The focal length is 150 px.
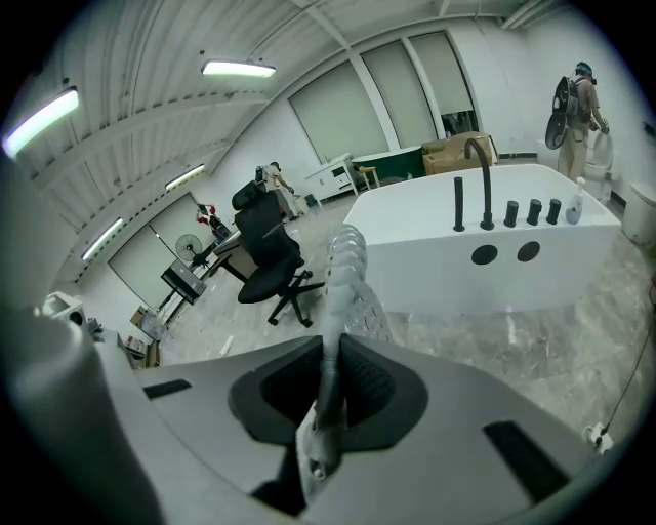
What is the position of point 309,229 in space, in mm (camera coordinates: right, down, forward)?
(-410, -593, 2781)

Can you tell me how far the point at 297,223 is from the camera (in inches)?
133.02

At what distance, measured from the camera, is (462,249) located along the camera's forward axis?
1.561ft

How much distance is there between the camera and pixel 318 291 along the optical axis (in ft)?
4.722

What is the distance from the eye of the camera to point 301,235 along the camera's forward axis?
2.696 metres

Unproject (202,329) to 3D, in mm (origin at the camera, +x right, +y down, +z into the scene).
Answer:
(-2050, 1081, 1933)

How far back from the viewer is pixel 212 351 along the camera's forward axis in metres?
1.443

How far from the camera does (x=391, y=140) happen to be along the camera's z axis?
2372mm

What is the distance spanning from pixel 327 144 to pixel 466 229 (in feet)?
11.386

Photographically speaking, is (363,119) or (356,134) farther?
(356,134)

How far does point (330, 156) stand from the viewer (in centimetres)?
304.3

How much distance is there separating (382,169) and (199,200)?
5.597 meters

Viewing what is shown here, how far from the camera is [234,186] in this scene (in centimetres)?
432.1

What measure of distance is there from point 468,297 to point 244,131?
516.6 centimetres

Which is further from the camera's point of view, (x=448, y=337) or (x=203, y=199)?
(x=203, y=199)

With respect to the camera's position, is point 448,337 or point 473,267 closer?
point 473,267

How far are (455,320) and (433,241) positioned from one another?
21.86 inches
